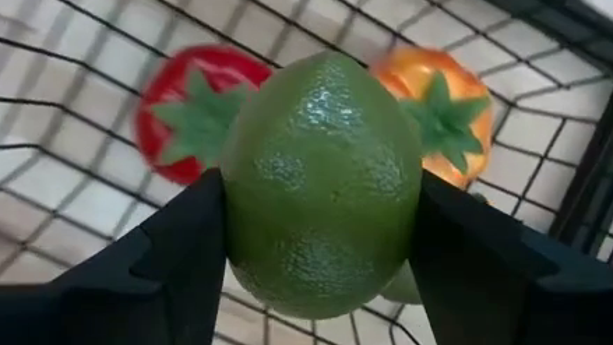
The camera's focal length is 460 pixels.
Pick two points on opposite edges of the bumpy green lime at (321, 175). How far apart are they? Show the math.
True span ≈ 5.6 cm
Edges: (310, 56), (335, 316)
Apparent span = √((335 − 310)² + (316 − 56)²) = 261 px
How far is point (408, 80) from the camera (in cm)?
20.7
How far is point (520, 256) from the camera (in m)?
0.07
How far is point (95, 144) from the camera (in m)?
0.25
